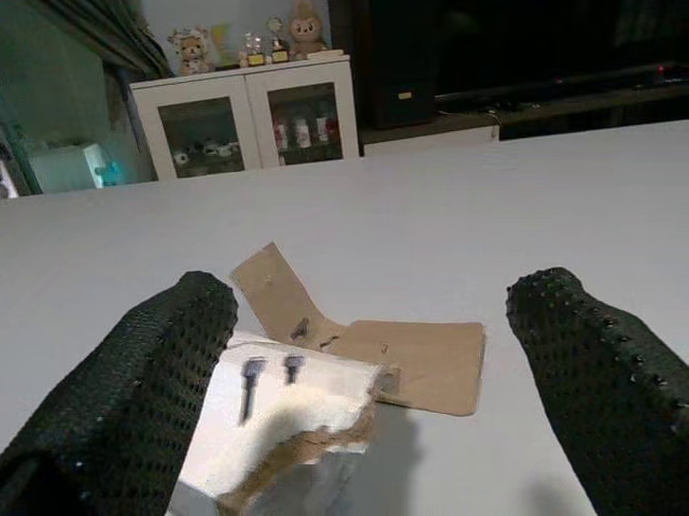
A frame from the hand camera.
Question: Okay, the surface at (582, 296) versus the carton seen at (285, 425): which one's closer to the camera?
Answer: The surface at (582, 296)

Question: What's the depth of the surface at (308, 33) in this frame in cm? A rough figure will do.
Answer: Approx. 154 cm

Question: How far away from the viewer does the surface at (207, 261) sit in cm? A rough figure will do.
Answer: Approx. 39 cm

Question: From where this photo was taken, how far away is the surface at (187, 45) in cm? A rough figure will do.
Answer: Approx. 147 cm

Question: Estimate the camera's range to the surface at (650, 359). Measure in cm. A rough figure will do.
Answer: Approx. 7 cm

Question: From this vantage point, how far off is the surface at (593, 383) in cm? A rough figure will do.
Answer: Approx. 7 cm

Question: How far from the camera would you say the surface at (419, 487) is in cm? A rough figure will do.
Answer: Approx. 17 cm

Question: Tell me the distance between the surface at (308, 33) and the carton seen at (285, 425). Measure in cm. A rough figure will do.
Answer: Approx. 163 cm

